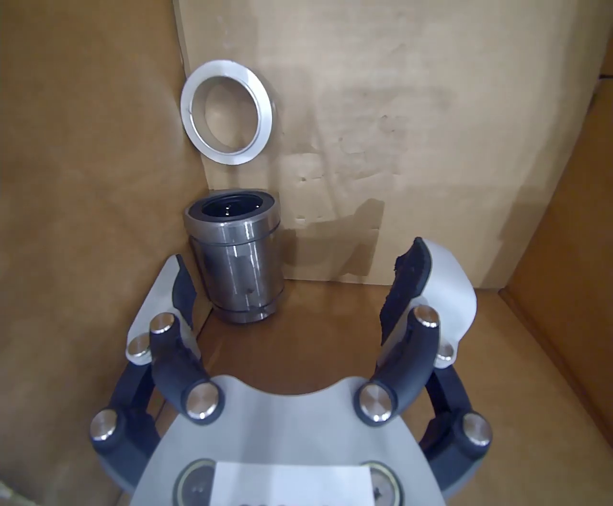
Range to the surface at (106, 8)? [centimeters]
around 7.2 centimeters

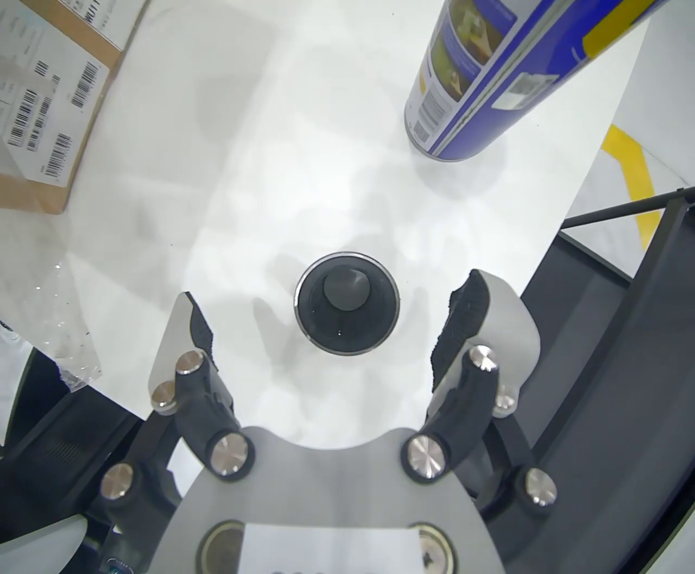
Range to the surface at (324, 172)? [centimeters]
around 18.8 centimeters

